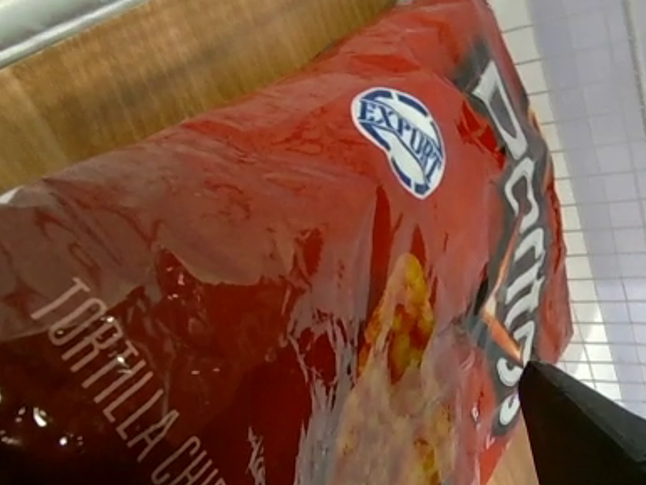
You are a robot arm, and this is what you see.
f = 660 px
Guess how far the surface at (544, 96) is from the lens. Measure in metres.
0.39
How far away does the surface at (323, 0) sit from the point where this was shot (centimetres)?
20
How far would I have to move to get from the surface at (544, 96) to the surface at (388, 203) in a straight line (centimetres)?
30
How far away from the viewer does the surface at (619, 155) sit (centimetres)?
39
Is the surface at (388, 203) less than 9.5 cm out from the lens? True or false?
false
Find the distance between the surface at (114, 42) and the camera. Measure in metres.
0.15
